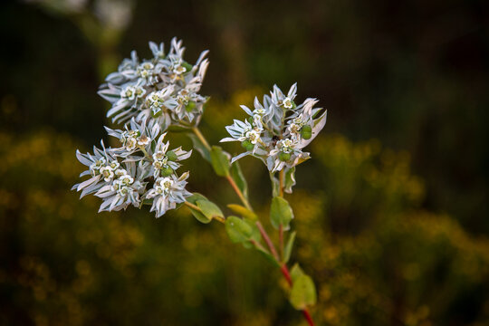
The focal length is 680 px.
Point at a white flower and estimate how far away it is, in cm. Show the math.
Pixel: (157, 88)
Edge pixels: (100, 95), (203, 80)
Apparent size = √((203 - 100)² + (95 - 80)²) = 104 px
Real size ≈ 5.8 cm
Distance = focal length · real size / apparent size = 680 · 5.8 / 104 = 37.9 cm
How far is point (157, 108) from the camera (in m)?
0.369
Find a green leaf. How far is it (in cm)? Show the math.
Pixel: (239, 178)
Edge pixels: (233, 163), (247, 198)
Apparent size = √((247 - 233)² + (198 - 163)²) = 38 px
Real size ≈ 2.3 cm
Distance = focal length · real size / apparent size = 680 · 2.3 / 38 = 41.2 cm
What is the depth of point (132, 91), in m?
0.382
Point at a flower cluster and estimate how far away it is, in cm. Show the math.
Pixel: (135, 170)
Edge pixels: (80, 175), (187, 172)
Apparent size = √((187 - 80)² + (175 - 172)²) = 107 px
Real size ≈ 5.6 cm
Distance = focal length · real size / apparent size = 680 · 5.6 / 107 = 35.6 cm
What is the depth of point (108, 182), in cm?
36.0
